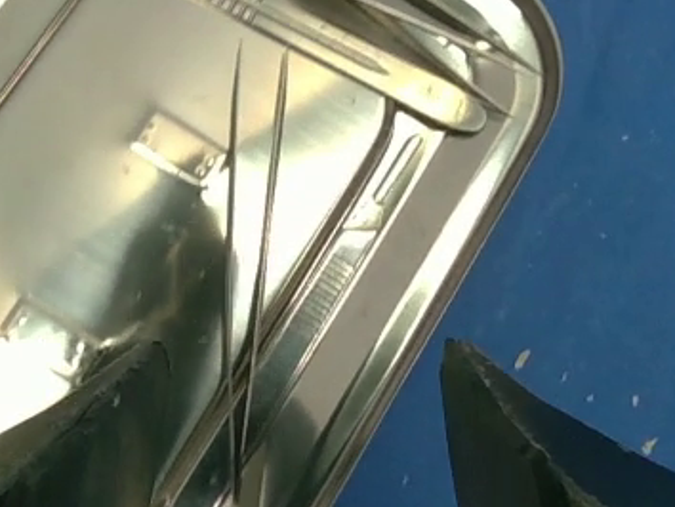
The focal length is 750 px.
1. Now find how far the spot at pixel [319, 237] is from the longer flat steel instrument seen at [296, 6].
Close to 6.4 centimeters.
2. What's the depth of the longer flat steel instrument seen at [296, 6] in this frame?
20.3 centimeters from the camera.
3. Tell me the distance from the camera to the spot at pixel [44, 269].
Roughly 19.0 centimeters.
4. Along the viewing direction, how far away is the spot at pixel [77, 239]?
Maybe 19.1 centimeters.
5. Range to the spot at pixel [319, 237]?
It's roughly 20.2 centimeters from the lens.
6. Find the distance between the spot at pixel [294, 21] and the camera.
I'd say 20.3 centimeters.
